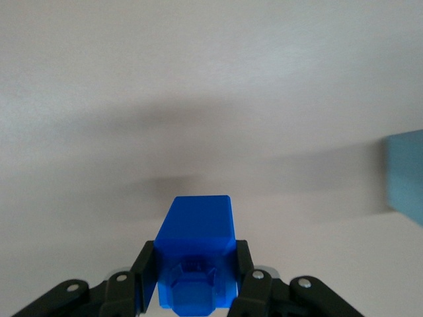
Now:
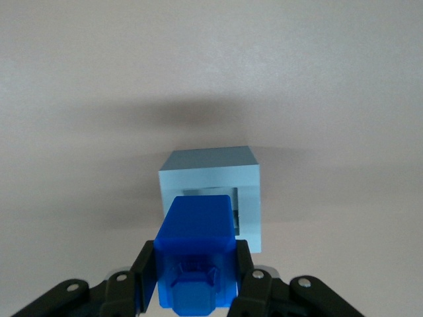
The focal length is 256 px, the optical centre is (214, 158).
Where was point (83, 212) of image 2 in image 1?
[288, 210]
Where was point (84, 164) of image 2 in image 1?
[294, 162]
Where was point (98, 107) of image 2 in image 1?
[313, 101]
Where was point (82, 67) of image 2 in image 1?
[301, 63]
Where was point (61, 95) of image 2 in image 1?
[277, 94]
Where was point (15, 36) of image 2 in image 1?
[236, 40]
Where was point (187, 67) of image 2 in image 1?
[408, 49]
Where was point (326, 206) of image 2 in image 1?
out of view
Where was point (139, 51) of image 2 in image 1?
[360, 40]
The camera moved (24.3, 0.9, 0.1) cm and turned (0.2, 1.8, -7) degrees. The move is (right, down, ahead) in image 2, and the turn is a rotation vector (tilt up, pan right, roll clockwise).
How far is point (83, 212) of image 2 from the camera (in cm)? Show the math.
Match in image 1: (288, 210)
Lens distortion: small
With the camera's turn undone = (288, 210) rotated by (-0.2, -1.8, 7) degrees = (273, 219)
Disparity in x = 273 - 83 = 190 px
Pixels from centre = 273 - 214 = 59 px
Depth = (focal length · move right - pixels from centre · move ahead) / disparity = (256 · 24.3 - 59 · 0.1) / 190 = (6220.8 - 5.9) / 190 = 6214.9 / 190 = 32.7 cm
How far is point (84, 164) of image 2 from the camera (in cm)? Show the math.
Match in image 1: (294, 162)
Lens distortion: small
With the camera's turn undone = (294, 162) rotated by (-0.2, -1.8, 7) degrees = (284, 172)
Disparity in x = 284 - 84 = 200 px
Pixels from centre = 284 - 214 = 70 px
Depth = (focal length · move right - pixels from centre · move ahead) / disparity = (256 · 24.3 - 70 · 0.1) / 200 = (6220.8 - 7) / 200 = 6213.8 / 200 = 31.1 cm
